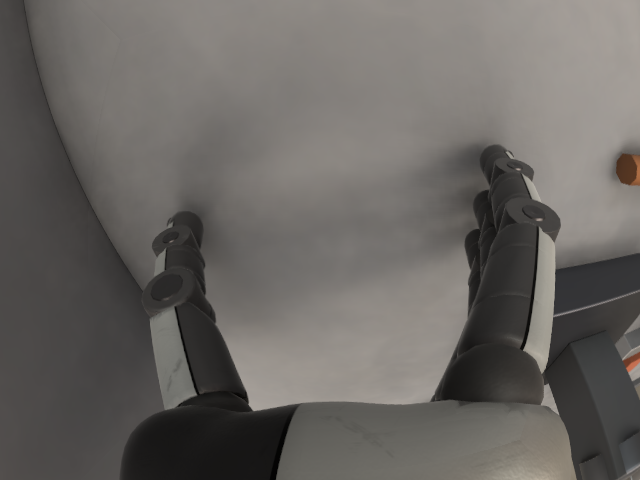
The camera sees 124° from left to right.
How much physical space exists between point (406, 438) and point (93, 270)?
0.19 meters

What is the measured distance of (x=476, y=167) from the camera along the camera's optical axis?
12.8 cm

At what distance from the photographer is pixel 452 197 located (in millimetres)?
139

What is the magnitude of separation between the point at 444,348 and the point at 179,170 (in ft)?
0.79

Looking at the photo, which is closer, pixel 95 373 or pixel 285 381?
pixel 95 373

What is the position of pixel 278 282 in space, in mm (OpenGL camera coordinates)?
(-26, -26, -181)

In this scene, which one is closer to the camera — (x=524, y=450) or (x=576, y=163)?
(x=524, y=450)

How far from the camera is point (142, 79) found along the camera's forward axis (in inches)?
4.12

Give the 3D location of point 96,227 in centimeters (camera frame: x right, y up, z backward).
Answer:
(-14.3, 0.8, -15.1)

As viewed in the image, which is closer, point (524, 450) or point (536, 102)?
point (524, 450)

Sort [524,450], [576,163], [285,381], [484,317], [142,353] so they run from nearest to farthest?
[524,450] < [484,317] < [576,163] < [142,353] < [285,381]

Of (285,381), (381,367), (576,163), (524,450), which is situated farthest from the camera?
(285,381)

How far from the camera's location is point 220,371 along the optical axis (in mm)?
68

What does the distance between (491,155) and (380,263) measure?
8.8cm

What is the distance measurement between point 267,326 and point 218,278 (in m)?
0.06

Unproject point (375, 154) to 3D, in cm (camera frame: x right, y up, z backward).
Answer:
(2.5, 3.9, -12.8)

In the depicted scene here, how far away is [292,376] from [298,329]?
85 mm

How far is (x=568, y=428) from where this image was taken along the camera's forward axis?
0.461 ft

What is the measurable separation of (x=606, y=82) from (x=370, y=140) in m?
0.14

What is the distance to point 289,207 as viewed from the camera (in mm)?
147

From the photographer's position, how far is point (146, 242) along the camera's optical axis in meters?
0.17

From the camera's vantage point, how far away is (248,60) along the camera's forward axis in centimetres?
10.3

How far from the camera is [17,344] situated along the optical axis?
0.08m
